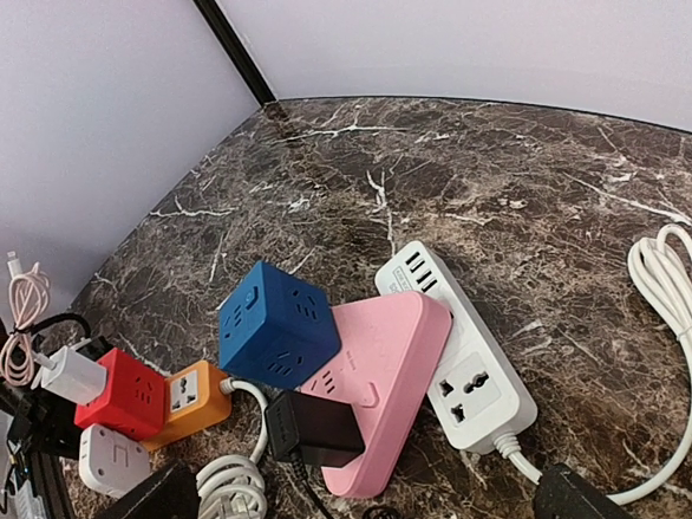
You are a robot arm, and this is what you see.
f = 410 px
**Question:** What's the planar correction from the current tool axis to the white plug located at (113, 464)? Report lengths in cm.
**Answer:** left 20.3 cm, down 15.3 cm

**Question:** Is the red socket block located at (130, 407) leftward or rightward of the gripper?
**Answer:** left

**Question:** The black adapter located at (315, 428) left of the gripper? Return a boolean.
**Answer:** true

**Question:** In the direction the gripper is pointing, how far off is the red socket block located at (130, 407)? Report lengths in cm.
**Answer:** 14.7 cm

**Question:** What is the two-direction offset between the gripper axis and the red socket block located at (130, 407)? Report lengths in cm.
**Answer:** left 19.2 cm, down 12.2 cm

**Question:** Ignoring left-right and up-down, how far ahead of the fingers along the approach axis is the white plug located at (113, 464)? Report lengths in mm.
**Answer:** 109 mm

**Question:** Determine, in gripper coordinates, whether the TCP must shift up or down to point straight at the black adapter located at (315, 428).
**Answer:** down

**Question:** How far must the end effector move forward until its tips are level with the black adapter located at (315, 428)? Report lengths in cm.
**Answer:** 9.0 cm

